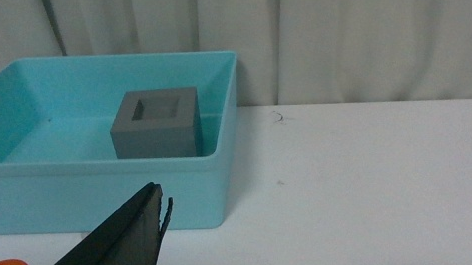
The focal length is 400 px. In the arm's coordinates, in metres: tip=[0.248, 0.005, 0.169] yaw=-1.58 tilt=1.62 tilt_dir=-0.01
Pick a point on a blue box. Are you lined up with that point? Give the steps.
Blue box: pixel (95, 192)
Going straight down, the gripper lands: below the image
Error right in the image ≈ -0.185 m
Error up in the image ≈ 0.213 m
Image right, in the arm's axes = (cos(yaw), sin(yaw)) = (cos(-1.58), sin(-1.58)) = (-0.009, -1.000)
Image up, in the arm's axes = (-sin(yaw), cos(yaw)) = (1.000, -0.009)
Move = error right * image right + error up * image up = -0.185 * (-0.009, -1.000) + 0.213 * (1.000, -0.009) = (0.215, 0.183) m
New position = tip + move = (0.248, 0.005) + (0.215, 0.183) = (0.463, 0.188) m
Distance to move = sqrt(0.215^2 + 0.183^2) = 0.282 m
Lined up (within 0.02 m)? 0.282 >= 0.02, so no
